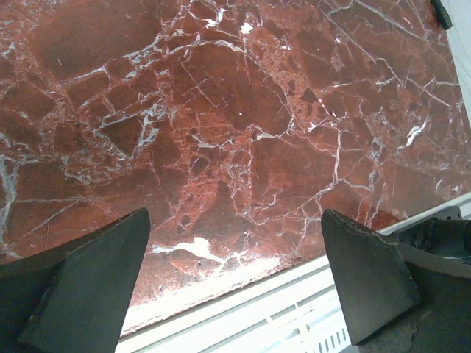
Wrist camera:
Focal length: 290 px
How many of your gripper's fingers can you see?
Two gripper fingers are visible.
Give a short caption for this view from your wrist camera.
Two dark gripper fingers reach over a reddish-brown, marble-patterned surface with pale veins.
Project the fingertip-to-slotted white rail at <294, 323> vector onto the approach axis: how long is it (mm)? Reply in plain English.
In the pointing direction, the distance still to close between the jaws and the slotted white rail at <294, 323> is 6 mm.
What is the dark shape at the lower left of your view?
One of my gripper fingers
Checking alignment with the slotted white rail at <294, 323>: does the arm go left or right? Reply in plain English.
In this image, the slotted white rail at <294, 323> sits on the gripper's right.
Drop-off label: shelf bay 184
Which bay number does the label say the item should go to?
Bay 184
